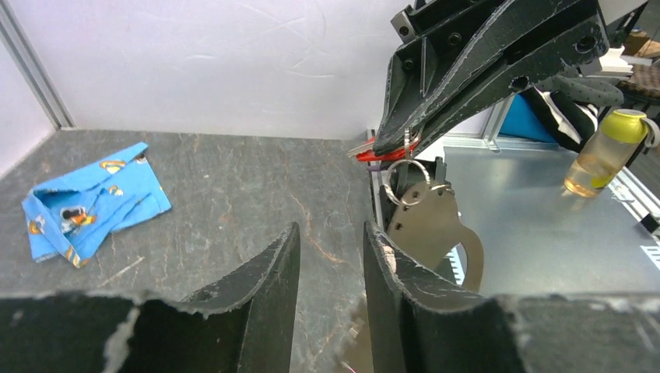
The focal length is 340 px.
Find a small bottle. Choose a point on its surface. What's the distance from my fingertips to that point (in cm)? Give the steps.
Where the fingertips would meet: pixel (331, 229), depth: about 14.9 cm
Small bottle: pixel (610, 147), depth: about 60.9 cm
Ahead = object depth - fingertip depth = 60.9 - 14.9 = 46.0 cm
Right of the fingertips: about 50.6 cm
Down from the fingertips: about -9.2 cm
Distance = sqrt(ahead^2 + right^2 + down^2) = sqrt(46.0^2 + 50.6^2 + (-9.2)^2) = 69.0 cm
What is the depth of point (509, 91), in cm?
17.5
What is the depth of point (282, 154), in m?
0.733
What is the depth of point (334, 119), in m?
0.793
